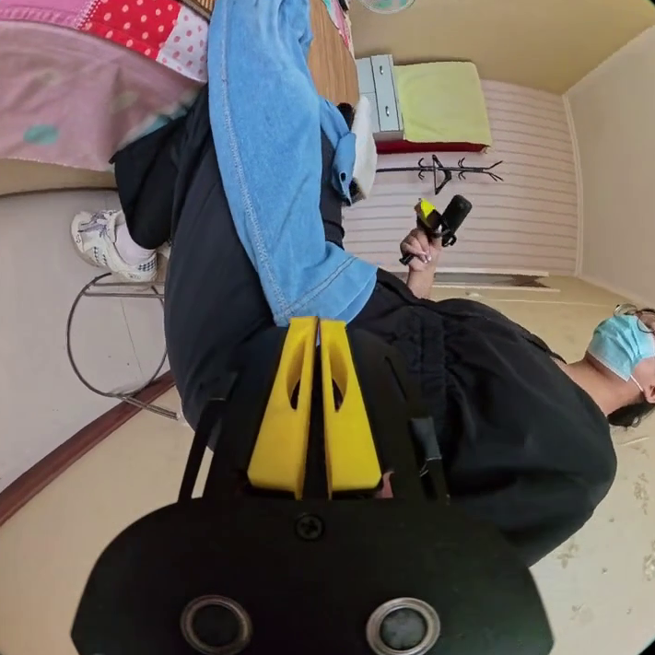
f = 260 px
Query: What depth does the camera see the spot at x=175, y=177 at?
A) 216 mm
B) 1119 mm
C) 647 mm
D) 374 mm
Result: D)
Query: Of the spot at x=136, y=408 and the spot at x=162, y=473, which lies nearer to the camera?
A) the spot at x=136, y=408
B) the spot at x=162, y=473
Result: B)
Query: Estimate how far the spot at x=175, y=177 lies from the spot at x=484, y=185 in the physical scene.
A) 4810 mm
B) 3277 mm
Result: B)
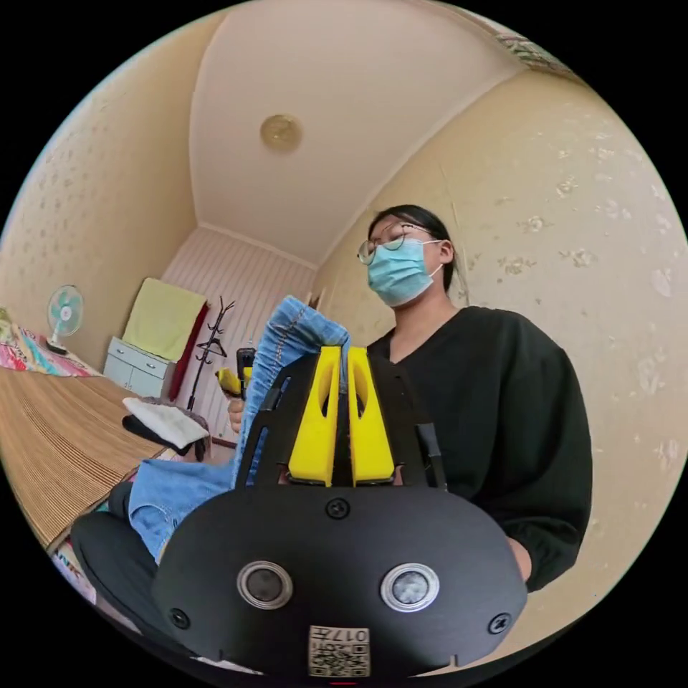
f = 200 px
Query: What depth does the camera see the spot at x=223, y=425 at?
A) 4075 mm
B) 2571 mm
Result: B)
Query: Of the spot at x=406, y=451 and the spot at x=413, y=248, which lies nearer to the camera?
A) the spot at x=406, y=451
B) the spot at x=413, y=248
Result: A)
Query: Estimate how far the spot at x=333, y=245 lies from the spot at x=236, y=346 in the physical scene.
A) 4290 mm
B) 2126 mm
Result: B)
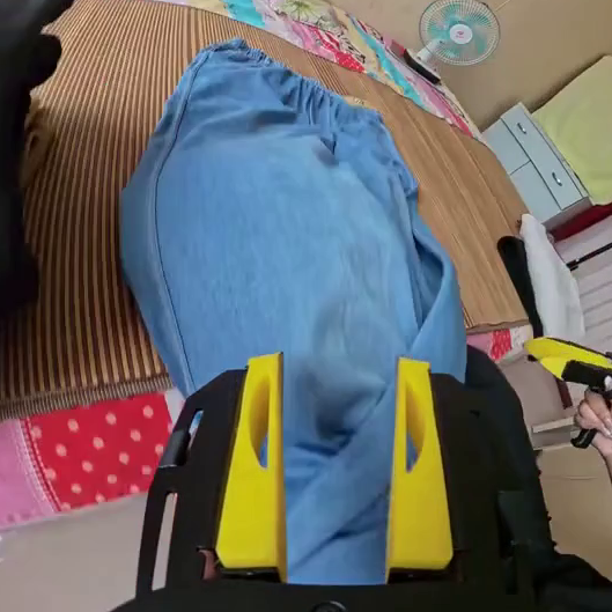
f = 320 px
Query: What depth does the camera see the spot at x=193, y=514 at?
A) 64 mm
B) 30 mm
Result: A)
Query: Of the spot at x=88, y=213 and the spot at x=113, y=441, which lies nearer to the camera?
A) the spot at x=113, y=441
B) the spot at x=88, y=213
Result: A)
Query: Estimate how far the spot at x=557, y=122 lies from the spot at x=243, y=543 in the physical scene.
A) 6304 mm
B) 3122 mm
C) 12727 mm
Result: B)
